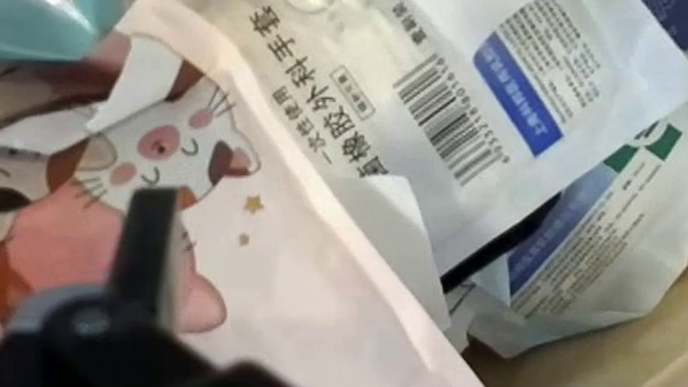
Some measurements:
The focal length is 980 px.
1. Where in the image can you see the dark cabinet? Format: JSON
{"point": null}
2. Judging from the image, how far is the surface at x=205, y=332 from the surface at x=114, y=83 (cm)? Format: JSON
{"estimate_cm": 7.5}
3. What's the distance between the surface at x=504, y=149 and the surface at x=510, y=38 (cm)? Format: JSON
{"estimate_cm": 3.6}
4. I want the one farther from the camera, the surface at x=672, y=237 or the pale pink printed plastic bag at x=302, y=287. Format: JSON
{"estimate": "surface at x=672, y=237"}
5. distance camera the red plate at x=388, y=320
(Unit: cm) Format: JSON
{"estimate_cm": null}
